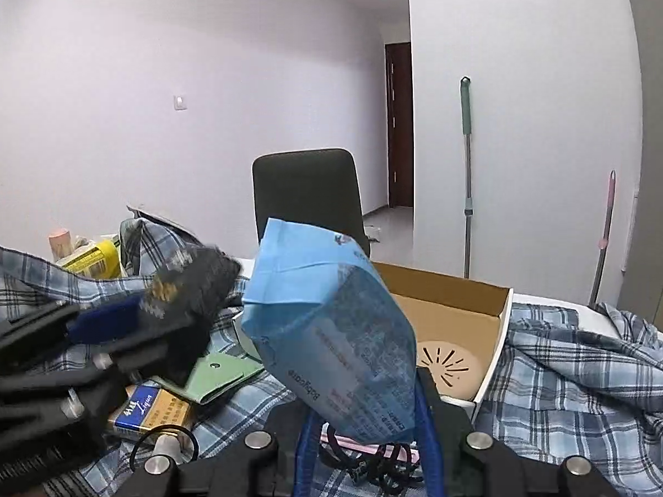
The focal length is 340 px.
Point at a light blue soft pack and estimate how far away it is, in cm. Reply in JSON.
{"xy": [323, 320], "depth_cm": 7.7}
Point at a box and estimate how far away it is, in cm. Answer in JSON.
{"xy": [467, 312], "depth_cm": 38.6}
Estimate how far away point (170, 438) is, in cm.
18.9
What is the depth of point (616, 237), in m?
1.06
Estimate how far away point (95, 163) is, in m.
1.17
